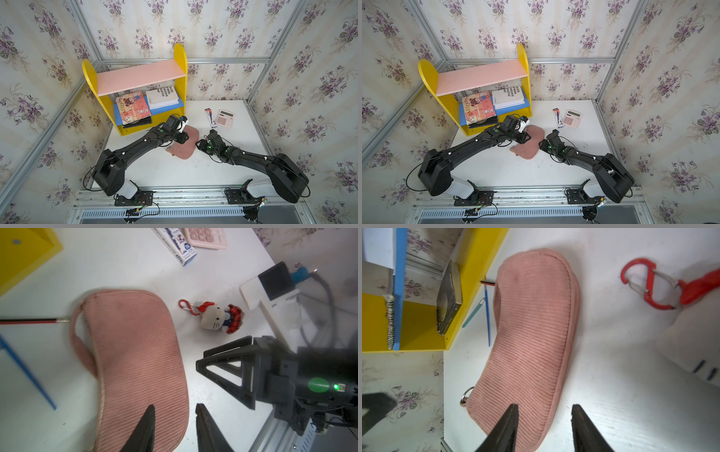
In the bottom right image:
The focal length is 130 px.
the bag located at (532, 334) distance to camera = 157 mm
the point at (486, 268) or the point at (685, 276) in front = The point at (685, 276)
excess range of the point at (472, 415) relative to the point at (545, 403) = 56 mm
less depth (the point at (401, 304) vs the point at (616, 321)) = The point at (616, 321)
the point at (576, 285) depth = 130 mm
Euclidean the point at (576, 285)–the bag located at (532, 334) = 72 mm
